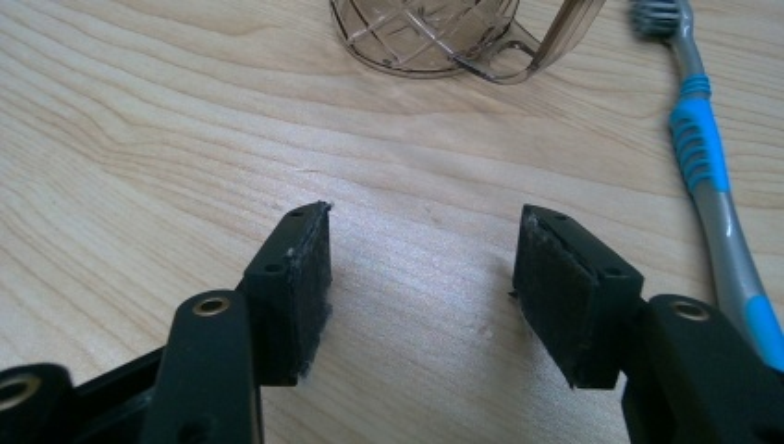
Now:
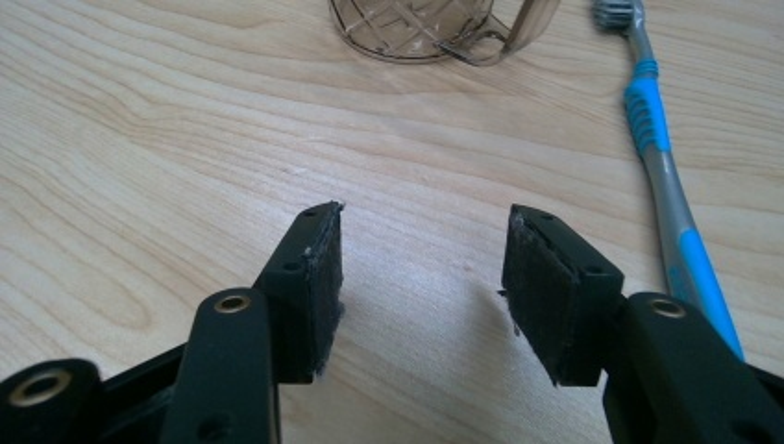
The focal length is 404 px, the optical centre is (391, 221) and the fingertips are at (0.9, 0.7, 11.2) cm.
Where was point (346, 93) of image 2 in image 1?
[348, 113]
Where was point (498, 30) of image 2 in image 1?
[521, 39]
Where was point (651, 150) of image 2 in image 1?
[705, 188]
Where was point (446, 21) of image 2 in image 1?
[464, 29]
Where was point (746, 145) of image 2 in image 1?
out of view
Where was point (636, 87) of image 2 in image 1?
[686, 109]
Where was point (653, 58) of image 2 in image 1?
[704, 73]
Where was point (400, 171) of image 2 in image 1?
[407, 207]
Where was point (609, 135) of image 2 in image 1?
[651, 167]
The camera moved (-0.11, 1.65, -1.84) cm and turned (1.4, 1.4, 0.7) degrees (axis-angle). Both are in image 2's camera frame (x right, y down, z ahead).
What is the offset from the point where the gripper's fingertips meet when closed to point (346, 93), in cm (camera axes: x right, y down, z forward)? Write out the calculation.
Match in image 1: (348, 113)
Lens distortion: small
With the camera's turn undone = (348, 113) rotated by (-1.4, -1.4, -0.7) degrees = (337, 124)
Parallax in y = 124 - 93 = 31 px
Pixels from centre = 124 - 221 = -97 px
Depth = (focal length · move down - pixels from centre · move ahead) / parallax = (404 · 1.65 - (-97) · (-1.84)) / 31 = (666.6 - 178.48) / 31 = 488.12 / 31 = 15.7 cm
Right of the camera = (x - centre x) · depth / focal length = (346 - 391) · 15.7 / 404 = -1.7 cm
Down from the camera = (y - centre y) · depth / focal length = (93 - 221) · 15.7 / 404 = -5.0 cm
Offset = (right, down, depth) - fingertips = (-1.7, -5.0, 15.7) - (0.9, 0.7, 11.2) = (-2.6, -5.7, 4.5) cm
Between the fingers? no
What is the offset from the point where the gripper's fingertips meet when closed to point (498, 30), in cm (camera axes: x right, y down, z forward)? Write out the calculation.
Match in image 1: (521, 39)
Lens distortion: small
With the camera's turn undone = (521, 39) rotated by (-1.4, -1.4, -0.7) degrees = (507, 51)
Parallax in y = 51 - 30 = 21 px
Pixels from centre = 51 - 221 = -170 px
Depth = (focal length · move down - pixels from centre · move ahead) / parallax = (404 · 1.65 - (-170) · (-1.84)) / 21 = (666.6 - 312.8) / 21 = 353.8 / 21 = 16.8 cm
Right of the camera = (x - centre x) · depth / focal length = (498 - 391) · 16.8 / 404 = 4.4 cm
Down from the camera = (y - centre y) · depth / focal length = (30 - 221) · 16.8 / 404 = -7.9 cm
Offset = (right, down, depth) - fingertips = (4.4, -7.9, 16.8) - (0.9, 0.7, 11.2) = (3.5, -8.6, 5.6) cm
Between the fingers? no
